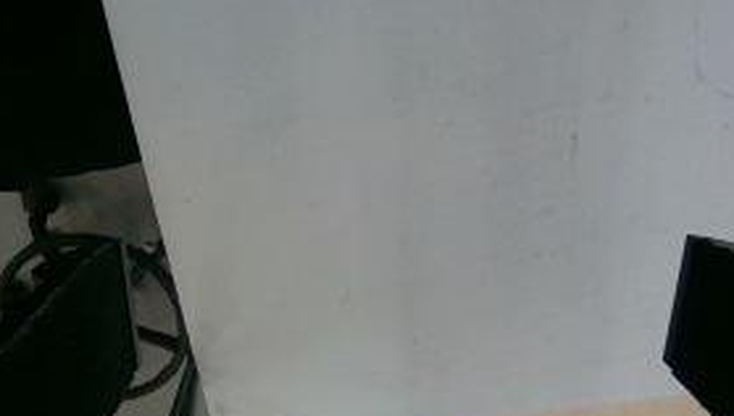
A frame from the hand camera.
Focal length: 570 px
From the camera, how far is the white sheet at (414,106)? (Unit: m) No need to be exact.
About 0.31 meters.
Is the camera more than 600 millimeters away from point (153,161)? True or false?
false
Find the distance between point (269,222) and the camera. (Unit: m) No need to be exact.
Its depth is about 0.33 meters.
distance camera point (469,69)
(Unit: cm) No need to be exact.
The depth is 31 centimeters.
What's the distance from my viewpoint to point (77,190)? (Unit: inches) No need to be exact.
Approximately 41 inches.
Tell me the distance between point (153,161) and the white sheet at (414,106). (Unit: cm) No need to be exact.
Looks like 15 centimeters.
